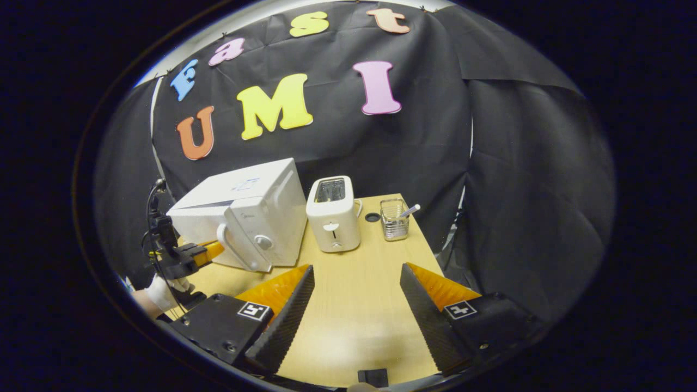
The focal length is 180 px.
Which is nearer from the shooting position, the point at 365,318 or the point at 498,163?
the point at 365,318

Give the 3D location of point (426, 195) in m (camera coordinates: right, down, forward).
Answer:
(0.395, -0.028, 0.860)

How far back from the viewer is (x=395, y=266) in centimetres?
41.7

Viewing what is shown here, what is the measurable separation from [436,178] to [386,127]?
0.39 meters

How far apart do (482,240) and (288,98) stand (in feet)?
4.08

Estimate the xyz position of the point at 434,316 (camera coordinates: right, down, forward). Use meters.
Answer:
(0.045, 0.071, 0.066)

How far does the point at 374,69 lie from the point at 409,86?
177 millimetres

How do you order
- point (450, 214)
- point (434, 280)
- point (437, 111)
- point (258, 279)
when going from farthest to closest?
point (450, 214), point (437, 111), point (258, 279), point (434, 280)

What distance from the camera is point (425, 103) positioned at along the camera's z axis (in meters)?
0.62

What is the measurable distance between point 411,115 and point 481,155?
40.2 cm

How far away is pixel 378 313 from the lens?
30.1 cm

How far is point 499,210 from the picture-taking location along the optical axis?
57.5 centimetres

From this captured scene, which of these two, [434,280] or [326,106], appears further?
[326,106]

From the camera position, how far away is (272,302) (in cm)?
7.8

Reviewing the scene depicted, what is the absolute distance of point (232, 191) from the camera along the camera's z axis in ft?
1.21

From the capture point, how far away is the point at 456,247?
1.02 metres

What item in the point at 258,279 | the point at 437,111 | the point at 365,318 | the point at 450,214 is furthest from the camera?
the point at 450,214

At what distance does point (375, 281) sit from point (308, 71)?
3.009 ft

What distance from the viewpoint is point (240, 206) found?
0.31 metres

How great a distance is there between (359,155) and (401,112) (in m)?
0.29

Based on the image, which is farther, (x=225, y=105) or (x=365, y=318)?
(x=225, y=105)

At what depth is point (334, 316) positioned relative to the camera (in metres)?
0.30

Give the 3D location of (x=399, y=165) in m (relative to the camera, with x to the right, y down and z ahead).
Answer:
(0.224, -0.182, 0.774)
